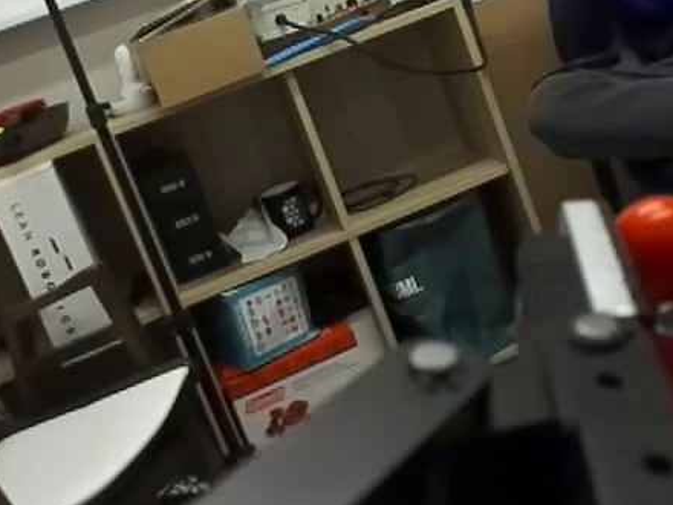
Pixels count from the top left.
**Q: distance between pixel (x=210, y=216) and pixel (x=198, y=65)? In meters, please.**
0.32m.

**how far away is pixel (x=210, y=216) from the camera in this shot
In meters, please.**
2.09m.

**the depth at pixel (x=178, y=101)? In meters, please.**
1.90m.

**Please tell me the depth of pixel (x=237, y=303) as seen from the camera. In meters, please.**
2.07m.

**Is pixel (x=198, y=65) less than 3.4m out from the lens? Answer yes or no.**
Yes.

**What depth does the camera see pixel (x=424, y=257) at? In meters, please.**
2.11m.

